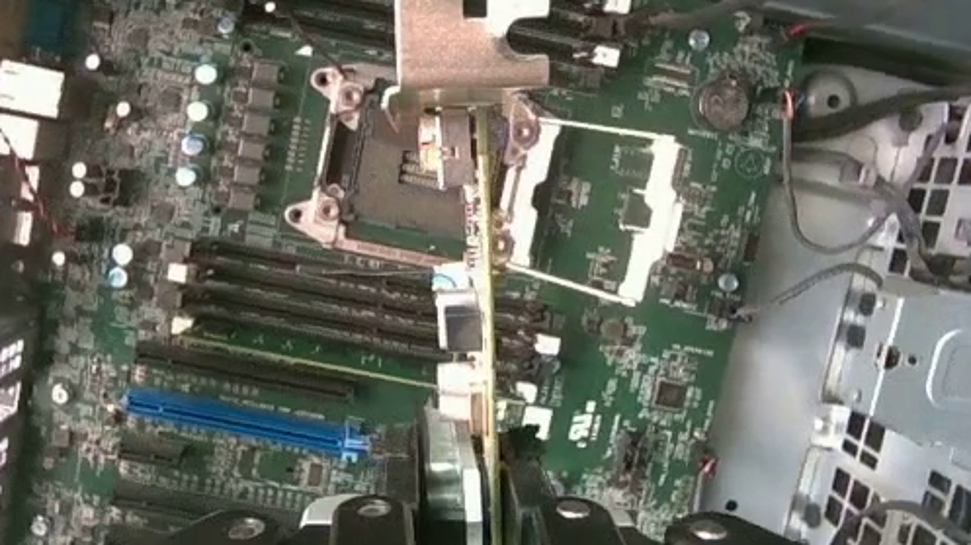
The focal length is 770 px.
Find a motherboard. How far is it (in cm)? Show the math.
Location: (256, 227)
Edges: (56, 241), (751, 258)
Span in the image = √((751 - 56)² + (258 - 241)²) = 695 px
Physical span ≈ 28.4 cm
Depth = focal length · physical span / span in the image = 770 · 28.4 / 695 = 31.5 cm
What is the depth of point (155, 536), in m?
0.323
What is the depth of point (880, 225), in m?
0.302
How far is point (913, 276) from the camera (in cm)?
31.0
